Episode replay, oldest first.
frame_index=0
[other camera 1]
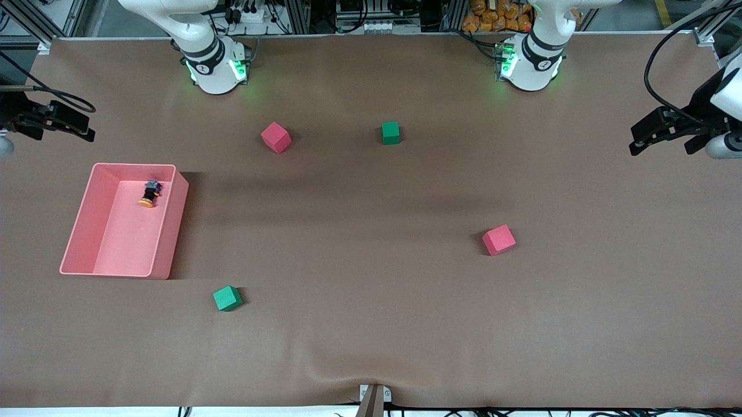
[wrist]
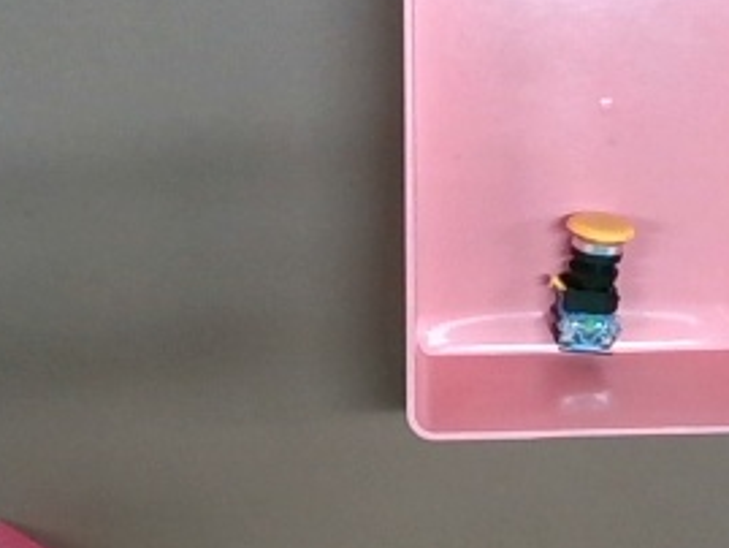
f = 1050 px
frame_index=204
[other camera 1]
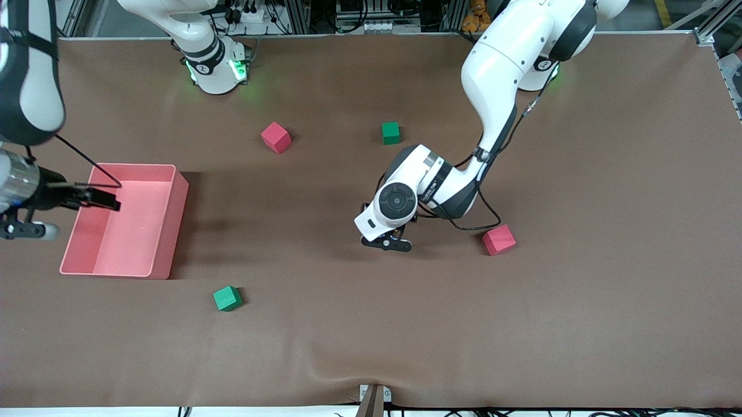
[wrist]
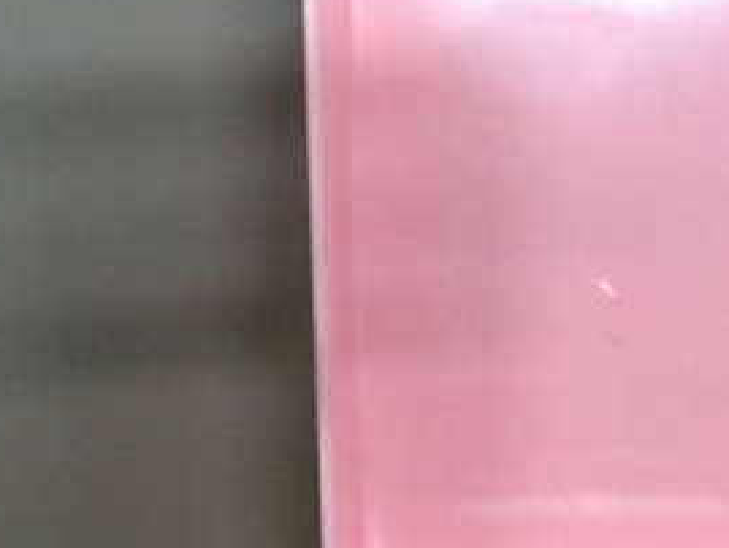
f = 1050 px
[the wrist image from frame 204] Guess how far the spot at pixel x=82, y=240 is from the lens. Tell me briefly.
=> The depth is 46.7 cm.
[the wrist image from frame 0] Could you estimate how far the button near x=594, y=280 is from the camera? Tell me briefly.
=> Its depth is about 60.1 cm.
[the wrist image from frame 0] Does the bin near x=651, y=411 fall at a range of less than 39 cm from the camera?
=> no
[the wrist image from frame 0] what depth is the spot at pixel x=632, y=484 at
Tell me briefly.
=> Looks like 66.9 cm.
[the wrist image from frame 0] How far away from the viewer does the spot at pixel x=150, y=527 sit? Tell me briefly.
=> Its depth is about 67.5 cm.
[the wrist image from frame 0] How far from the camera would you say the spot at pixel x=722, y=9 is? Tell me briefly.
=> About 58.9 cm.
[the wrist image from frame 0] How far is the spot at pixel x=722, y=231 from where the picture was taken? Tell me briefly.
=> Maybe 62.4 cm.
